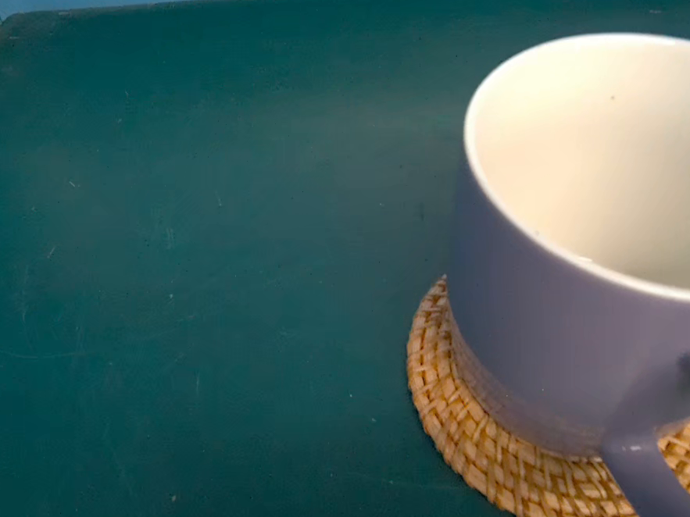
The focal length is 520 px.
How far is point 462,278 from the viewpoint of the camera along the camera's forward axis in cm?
13.4

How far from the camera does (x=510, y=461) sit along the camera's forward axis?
163mm

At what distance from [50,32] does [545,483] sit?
15.30 inches

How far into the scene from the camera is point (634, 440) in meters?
0.125

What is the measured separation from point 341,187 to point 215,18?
18.3 cm

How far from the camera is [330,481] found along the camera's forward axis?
0.167 metres

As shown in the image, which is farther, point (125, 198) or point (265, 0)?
point (265, 0)

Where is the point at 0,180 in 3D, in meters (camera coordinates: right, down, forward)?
(-0.176, -0.037, 0.266)

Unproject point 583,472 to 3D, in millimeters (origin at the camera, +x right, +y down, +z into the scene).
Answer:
(72, 60, 159)

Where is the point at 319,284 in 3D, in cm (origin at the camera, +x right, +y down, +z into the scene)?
(-1.1, 1.0, 21.4)

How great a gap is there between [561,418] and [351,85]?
21.7cm

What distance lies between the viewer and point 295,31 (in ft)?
1.102

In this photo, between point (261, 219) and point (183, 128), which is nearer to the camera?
point (261, 219)

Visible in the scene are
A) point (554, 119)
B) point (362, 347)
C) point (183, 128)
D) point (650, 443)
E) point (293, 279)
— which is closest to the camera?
point (650, 443)

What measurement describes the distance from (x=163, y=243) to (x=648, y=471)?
0.194 metres

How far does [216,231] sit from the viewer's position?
0.235 m

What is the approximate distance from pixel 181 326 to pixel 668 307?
0.166m

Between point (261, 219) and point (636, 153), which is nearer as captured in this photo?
point (636, 153)

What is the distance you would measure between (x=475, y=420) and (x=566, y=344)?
7.0 cm

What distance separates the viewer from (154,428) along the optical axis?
0.181 meters

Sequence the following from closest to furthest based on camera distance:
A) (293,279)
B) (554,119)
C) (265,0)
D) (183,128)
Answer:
1. (554,119)
2. (293,279)
3. (183,128)
4. (265,0)

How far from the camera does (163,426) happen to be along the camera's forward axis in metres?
0.181

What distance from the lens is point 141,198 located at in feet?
0.822
